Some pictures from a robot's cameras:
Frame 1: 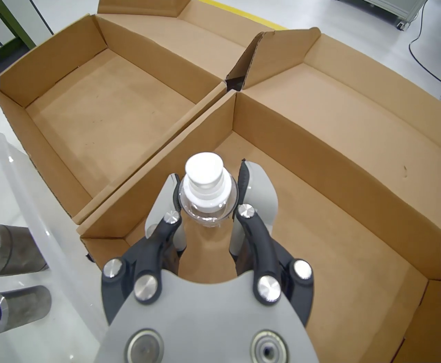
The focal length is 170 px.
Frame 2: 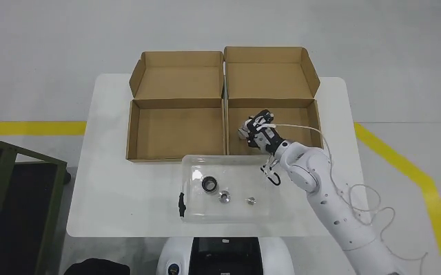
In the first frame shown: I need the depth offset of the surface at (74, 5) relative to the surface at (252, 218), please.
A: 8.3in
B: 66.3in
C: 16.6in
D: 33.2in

B

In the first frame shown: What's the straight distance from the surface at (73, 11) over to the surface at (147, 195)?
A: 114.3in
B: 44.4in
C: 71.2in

A

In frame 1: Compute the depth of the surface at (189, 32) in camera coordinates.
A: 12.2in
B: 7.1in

A

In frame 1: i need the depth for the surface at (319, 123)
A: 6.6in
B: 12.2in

A

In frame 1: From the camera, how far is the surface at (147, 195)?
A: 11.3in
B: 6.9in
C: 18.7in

B

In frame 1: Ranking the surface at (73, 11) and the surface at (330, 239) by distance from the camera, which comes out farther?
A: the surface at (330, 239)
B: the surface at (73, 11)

B

